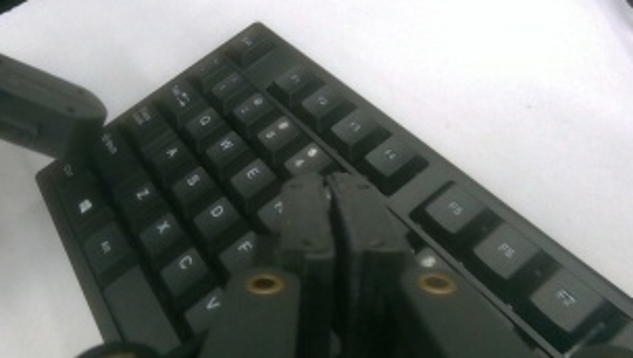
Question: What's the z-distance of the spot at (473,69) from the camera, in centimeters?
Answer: about 20.5 cm

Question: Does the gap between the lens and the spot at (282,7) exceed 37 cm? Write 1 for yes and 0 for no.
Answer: 0

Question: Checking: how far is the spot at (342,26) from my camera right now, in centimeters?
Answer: about 23.6 cm

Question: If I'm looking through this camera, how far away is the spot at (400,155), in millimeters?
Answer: about 158 mm

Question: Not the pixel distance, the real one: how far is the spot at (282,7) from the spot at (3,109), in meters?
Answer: about 0.158 m

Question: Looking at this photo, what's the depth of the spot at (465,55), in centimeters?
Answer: about 21.1 cm

